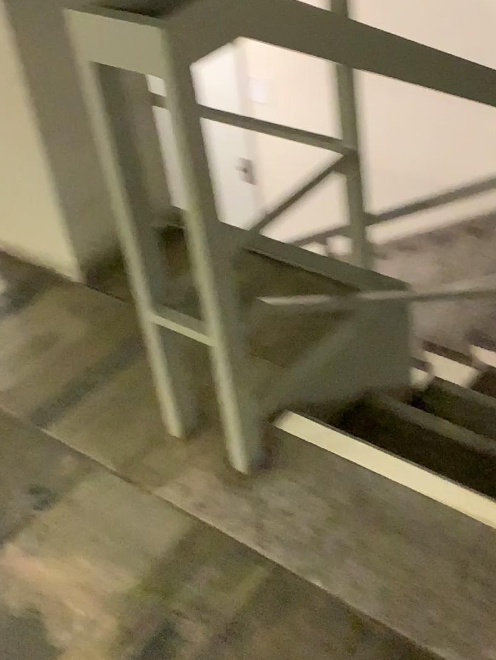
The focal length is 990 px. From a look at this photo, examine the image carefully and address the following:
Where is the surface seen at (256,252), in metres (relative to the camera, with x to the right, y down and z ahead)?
(0.02, -0.17, 2.18)

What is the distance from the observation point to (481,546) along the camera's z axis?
1729 millimetres

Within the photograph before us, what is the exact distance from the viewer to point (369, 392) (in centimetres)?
234

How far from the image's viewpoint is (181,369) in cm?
209

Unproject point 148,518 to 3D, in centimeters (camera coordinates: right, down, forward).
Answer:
(-18, 35, 187)

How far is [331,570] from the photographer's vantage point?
5.66 feet

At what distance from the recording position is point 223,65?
229 cm

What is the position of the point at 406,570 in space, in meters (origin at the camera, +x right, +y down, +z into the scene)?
(0.27, 0.40, 1.71)

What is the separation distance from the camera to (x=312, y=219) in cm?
248

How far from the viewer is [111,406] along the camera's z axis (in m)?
2.13

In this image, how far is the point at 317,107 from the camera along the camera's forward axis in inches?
92.2

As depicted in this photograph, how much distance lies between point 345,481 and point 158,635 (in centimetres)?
45

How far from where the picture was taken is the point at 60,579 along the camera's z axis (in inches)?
70.2

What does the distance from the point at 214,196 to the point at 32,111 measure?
0.47 m

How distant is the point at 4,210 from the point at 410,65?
115 cm

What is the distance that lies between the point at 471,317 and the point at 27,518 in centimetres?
138
